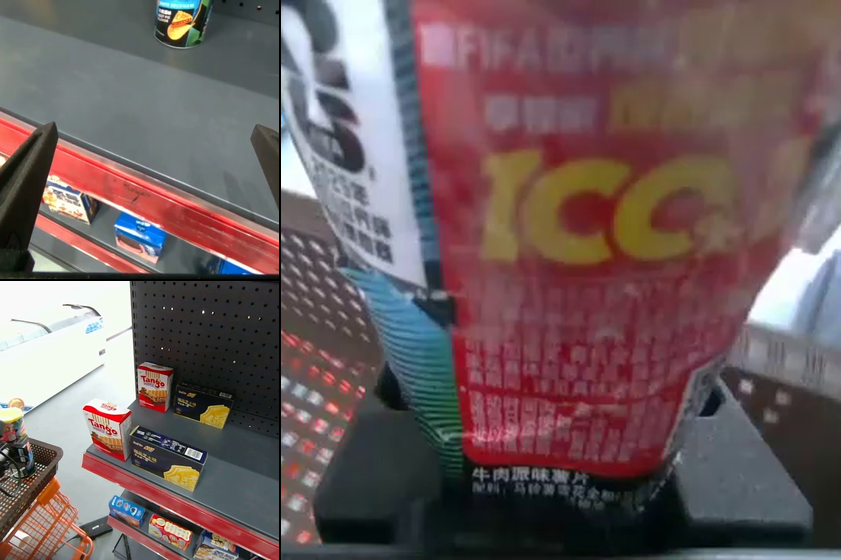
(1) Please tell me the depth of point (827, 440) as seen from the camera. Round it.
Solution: approximately 18 cm
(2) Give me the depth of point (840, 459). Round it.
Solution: approximately 18 cm
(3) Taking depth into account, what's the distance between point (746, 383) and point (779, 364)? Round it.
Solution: approximately 1 cm
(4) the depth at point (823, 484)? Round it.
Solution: approximately 18 cm
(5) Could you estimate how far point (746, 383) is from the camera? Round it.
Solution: approximately 18 cm
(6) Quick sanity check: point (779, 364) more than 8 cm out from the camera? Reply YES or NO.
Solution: YES
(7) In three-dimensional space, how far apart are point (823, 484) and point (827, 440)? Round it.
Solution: approximately 2 cm
